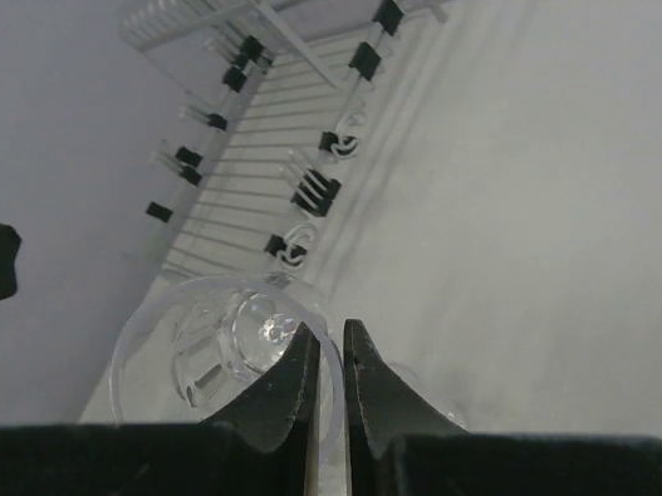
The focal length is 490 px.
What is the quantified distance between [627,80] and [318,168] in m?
0.273

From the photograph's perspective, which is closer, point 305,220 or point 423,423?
point 423,423

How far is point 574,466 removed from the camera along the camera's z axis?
0.032 m

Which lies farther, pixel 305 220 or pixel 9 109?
pixel 9 109

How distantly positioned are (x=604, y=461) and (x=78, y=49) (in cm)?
84.9

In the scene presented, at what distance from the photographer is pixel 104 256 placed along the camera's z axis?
0.781 m

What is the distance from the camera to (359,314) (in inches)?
18.08

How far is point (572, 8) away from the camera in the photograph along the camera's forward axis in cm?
46.3

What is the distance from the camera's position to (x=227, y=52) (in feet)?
2.448

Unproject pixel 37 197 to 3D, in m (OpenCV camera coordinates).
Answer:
(-0.419, -0.071, 0.714)

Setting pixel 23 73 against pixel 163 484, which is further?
pixel 23 73

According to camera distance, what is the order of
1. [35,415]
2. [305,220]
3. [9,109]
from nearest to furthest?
[305,220] → [9,109] → [35,415]

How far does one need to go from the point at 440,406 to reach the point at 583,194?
19.3cm

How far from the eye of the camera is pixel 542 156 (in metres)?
0.406

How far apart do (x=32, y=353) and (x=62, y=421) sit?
123mm

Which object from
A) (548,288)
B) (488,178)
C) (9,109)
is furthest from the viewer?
(9,109)

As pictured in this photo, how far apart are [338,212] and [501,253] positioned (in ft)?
0.704

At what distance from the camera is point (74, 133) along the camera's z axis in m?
0.736

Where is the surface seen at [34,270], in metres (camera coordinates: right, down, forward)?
(-0.430, 0.033, 0.723)

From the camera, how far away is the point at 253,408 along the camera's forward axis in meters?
0.083

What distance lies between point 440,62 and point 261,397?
1.795 ft

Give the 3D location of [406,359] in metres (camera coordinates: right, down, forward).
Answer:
(0.062, 0.092, 0.400)

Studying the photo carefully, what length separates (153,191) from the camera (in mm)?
817
